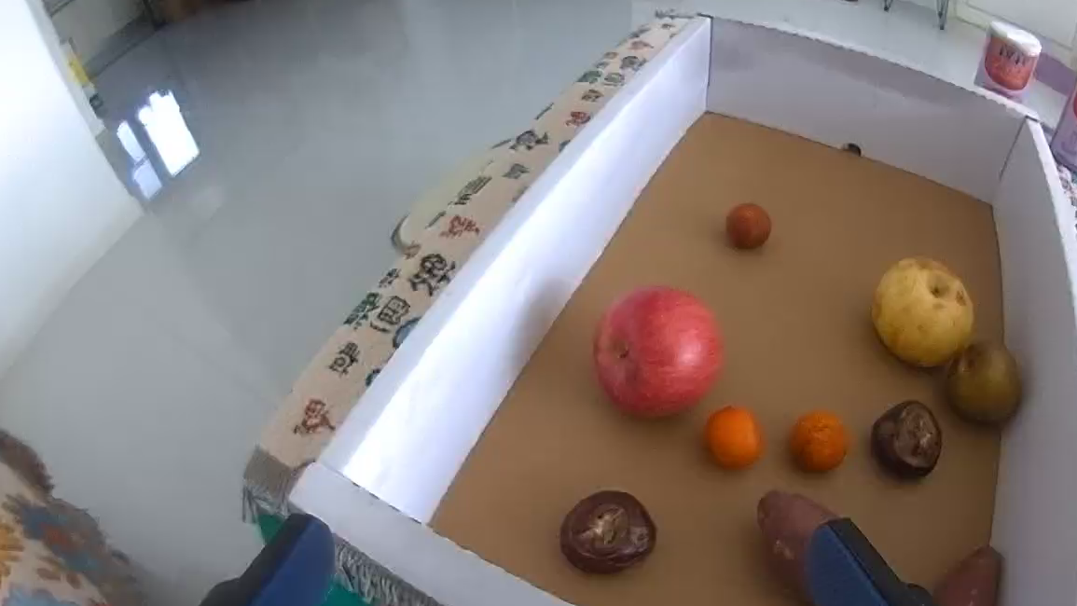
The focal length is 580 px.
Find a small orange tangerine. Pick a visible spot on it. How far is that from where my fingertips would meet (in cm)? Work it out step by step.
Where the fingertips would meet: at (565, 506), depth ≈ 13.1 cm
Small orange tangerine: at (732, 431), depth ≈ 27.5 cm
Ahead = object depth - fingertip depth = 27.5 - 13.1 = 14.4 cm
Right of the fingertips ≈ 8.2 cm
Down from the fingertips ≈ 0.2 cm
Total distance = √(ahead² + right² + down²) = √(14.4² + 8.2² + 0.2²) = 16.6 cm
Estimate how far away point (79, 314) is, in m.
1.290
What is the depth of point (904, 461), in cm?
26.4
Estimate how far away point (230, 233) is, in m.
1.401
